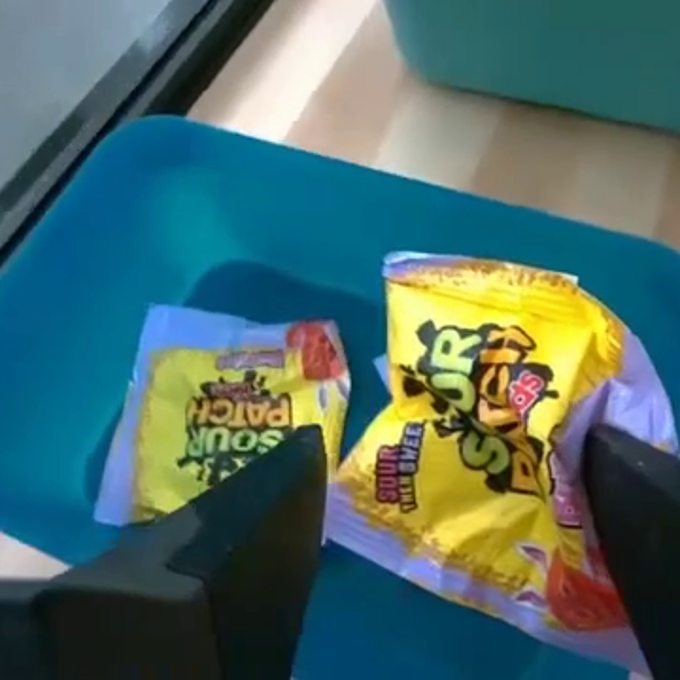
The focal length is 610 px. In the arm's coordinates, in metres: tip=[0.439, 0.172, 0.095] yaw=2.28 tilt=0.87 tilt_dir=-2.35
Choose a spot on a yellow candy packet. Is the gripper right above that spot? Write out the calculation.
Yellow candy packet: pixel (520, 365)
Spot straight below the gripper: (459, 468)
Error right in the picture ~ 0.012 m
Error up in the picture ~ 0.014 m
Picture right, in the arm's axes = (cos(yaw), sin(yaw)) = (cos(2.28), sin(2.28)) = (-0.651, 0.759)
Picture up, in the arm's axes = (-sin(yaw), cos(yaw)) = (-0.759, -0.651)
Move = error right * picture right + error up * picture up = 0.012 * (-0.651, 0.759) + 0.014 * (-0.759, -0.651) = (-0.018, 0.000) m
New position = tip + move = (0.439, 0.172) + (-0.018, 0.000) = (0.421, 0.172) m
Distance to move = sqrt((-0.018)**2 + 0.000**2) = 0.018 m
Lined up (within 0.02 m)? 0.018 < 0.02, so yes
